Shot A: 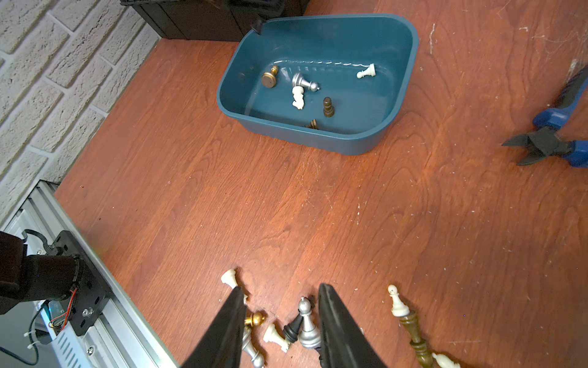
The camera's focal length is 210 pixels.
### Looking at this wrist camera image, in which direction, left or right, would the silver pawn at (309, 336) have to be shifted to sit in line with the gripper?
left

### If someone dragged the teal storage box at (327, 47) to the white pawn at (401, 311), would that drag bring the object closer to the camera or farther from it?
closer

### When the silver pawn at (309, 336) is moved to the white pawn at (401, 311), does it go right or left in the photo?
right

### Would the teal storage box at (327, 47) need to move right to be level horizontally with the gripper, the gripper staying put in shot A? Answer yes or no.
no

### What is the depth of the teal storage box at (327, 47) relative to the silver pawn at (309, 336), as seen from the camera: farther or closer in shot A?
farther

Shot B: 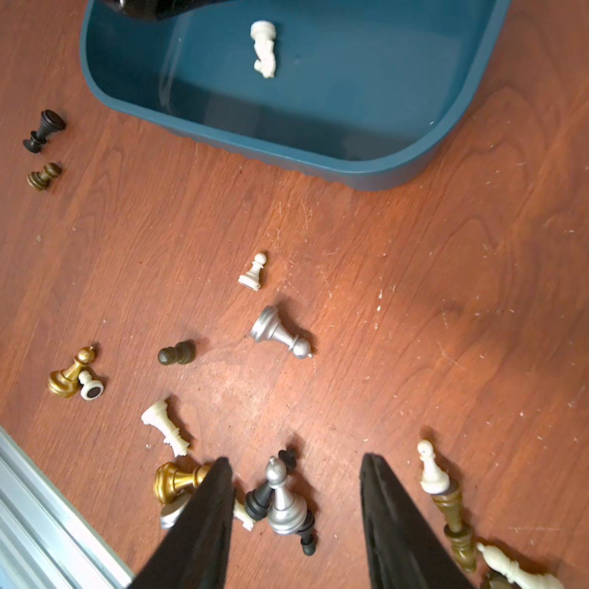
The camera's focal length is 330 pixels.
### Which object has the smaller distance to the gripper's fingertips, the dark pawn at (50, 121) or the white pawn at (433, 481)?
white pawn

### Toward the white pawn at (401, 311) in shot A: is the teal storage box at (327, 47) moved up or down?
down

